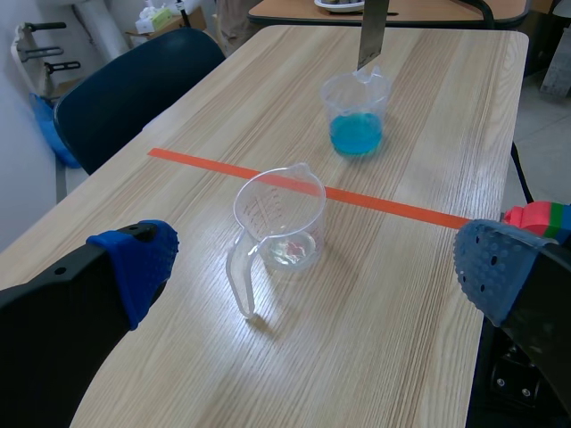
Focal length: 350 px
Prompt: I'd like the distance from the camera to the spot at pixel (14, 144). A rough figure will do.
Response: Its depth is about 145 centimetres.

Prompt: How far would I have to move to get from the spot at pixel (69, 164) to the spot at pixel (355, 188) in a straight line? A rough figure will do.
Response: approx 198 centimetres

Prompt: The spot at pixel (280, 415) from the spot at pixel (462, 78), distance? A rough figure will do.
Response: Close to 60 centimetres.

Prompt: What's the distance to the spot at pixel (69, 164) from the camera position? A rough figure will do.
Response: It's about 193 centimetres away.

